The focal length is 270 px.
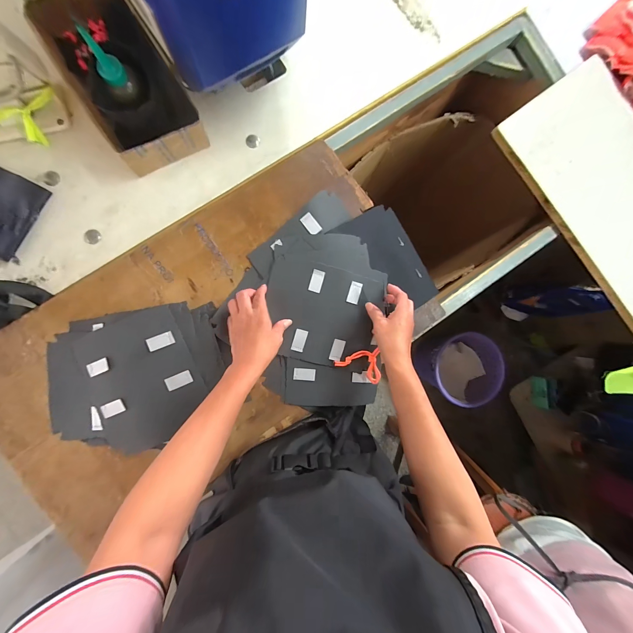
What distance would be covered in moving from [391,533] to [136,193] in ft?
1.921

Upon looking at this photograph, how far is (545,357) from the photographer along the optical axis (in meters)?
1.371

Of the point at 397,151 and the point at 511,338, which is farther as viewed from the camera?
the point at 511,338

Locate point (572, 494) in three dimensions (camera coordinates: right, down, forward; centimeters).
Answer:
(105.8, 73.5, 110.0)

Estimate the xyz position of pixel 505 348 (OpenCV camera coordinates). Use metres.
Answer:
(0.919, 0.154, 1.298)

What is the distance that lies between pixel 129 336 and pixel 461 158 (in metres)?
1.011

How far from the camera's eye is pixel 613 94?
0.589 metres

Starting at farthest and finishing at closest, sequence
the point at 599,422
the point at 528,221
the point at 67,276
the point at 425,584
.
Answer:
the point at 599,422 > the point at 528,221 > the point at 67,276 > the point at 425,584

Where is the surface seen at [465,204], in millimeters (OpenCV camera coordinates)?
(483, -361, 865)

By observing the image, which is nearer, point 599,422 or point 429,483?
point 429,483

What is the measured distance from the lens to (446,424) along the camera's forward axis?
1.369 meters

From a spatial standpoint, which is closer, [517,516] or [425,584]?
[425,584]

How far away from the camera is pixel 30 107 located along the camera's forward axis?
1.364 ft

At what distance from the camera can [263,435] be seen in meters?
0.465

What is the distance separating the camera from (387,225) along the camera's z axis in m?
0.496

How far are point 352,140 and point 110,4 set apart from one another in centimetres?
45.3

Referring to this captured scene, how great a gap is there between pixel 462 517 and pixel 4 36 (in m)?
0.802

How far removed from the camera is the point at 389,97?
1.663 feet

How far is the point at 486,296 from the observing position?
1.275 meters

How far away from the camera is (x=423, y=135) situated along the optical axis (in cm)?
72.3

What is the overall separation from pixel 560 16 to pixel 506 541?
120.0cm

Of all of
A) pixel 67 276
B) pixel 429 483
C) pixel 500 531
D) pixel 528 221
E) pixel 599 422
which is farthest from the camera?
pixel 599 422

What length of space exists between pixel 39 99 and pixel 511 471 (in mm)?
1945
